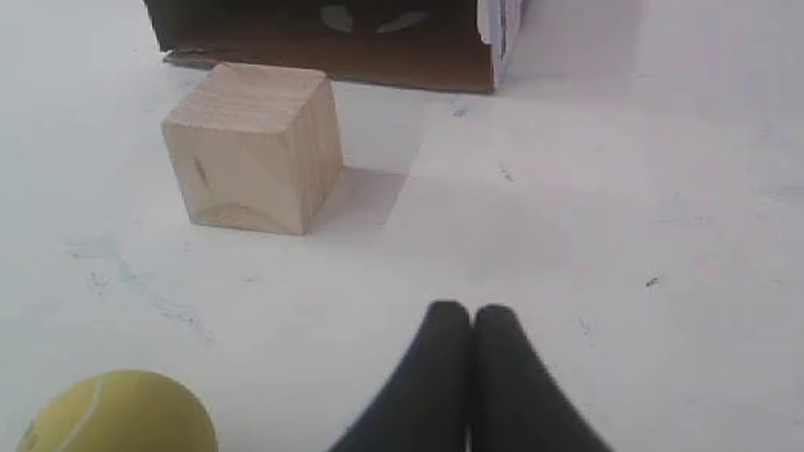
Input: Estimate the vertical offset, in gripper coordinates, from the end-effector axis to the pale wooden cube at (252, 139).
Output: down by 4.1 cm
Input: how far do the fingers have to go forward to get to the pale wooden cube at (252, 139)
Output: about 23.0 cm
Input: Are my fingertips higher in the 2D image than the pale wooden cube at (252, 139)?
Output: no
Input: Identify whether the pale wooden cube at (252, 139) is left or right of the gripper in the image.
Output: left
